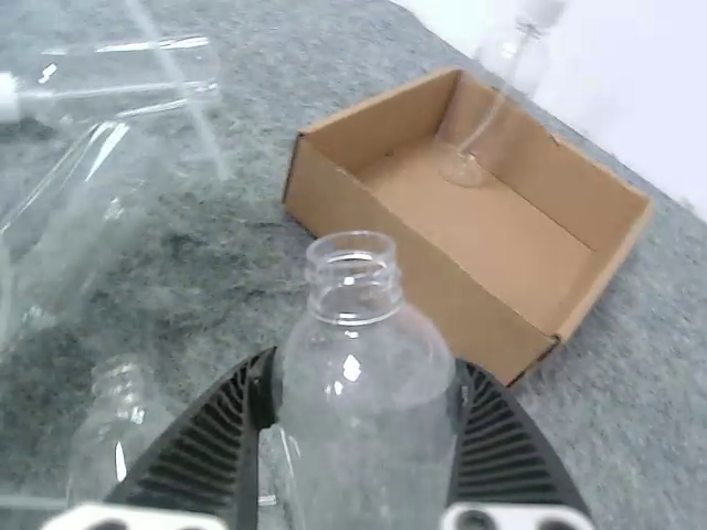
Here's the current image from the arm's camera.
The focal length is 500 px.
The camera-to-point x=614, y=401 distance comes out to 267 mm.
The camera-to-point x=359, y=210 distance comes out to 240 mm.
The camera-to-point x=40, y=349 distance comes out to 196 mm.
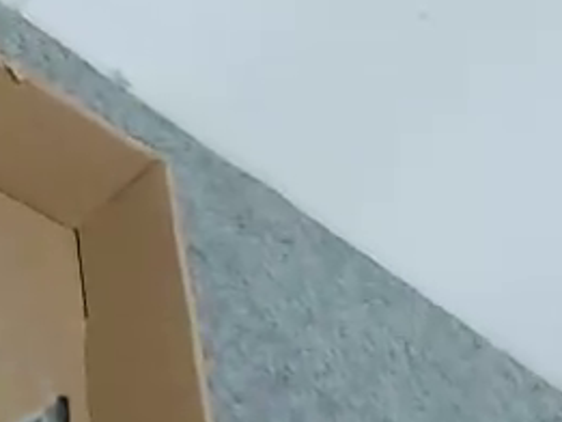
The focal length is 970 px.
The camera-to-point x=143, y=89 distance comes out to 535 mm.
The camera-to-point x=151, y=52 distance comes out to 522 mm.
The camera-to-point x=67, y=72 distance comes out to 491 mm.
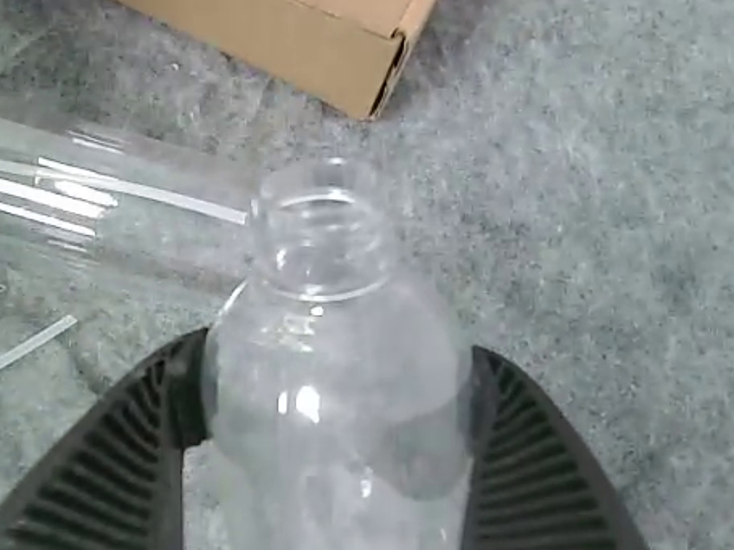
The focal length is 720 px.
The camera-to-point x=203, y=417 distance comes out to 125 mm.
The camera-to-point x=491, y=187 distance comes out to 239 mm.
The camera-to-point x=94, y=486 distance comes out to 93 mm.
